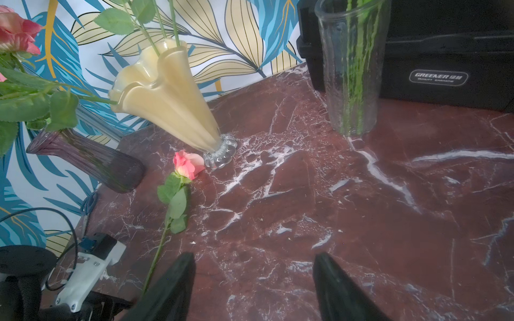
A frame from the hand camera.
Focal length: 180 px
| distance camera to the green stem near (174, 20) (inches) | 10 |
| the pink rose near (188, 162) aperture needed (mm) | 71 |
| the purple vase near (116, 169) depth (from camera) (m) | 0.49 |
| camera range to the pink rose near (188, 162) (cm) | 41 |
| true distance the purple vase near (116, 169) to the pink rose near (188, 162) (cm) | 23 |
